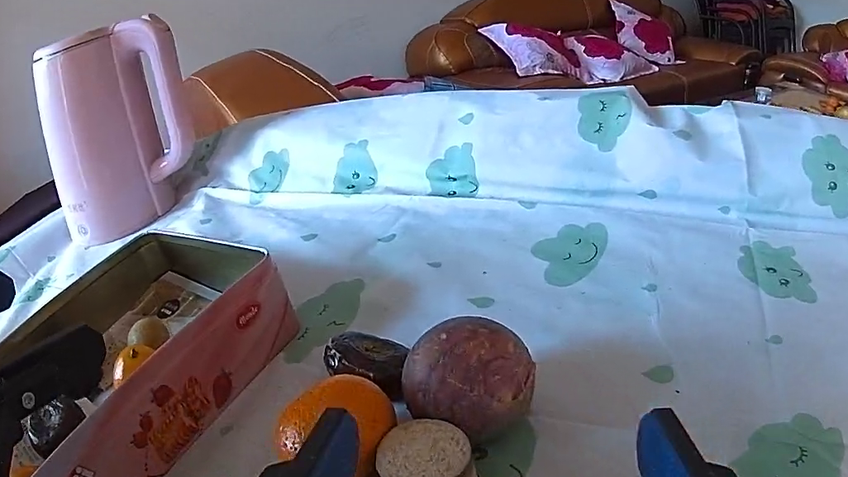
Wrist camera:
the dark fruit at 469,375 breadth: 47 mm
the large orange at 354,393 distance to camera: 168 mm
